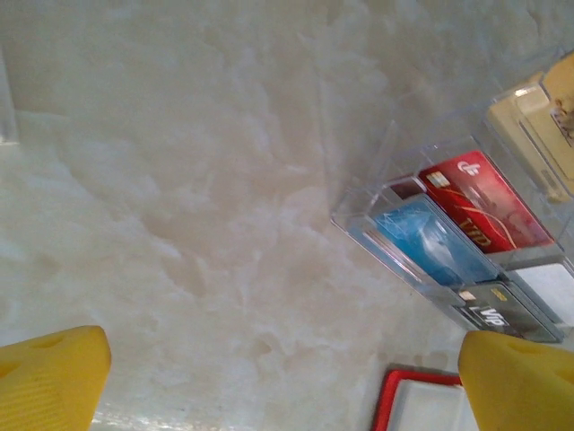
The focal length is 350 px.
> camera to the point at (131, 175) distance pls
approximately 17.2 cm
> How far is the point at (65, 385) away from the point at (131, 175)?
approximately 11.5 cm
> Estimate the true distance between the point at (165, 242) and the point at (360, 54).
approximately 16.9 cm
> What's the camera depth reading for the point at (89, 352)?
approximately 8.5 cm
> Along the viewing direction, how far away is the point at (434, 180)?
approximately 19.4 cm
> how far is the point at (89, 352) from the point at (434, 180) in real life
approximately 17.9 cm
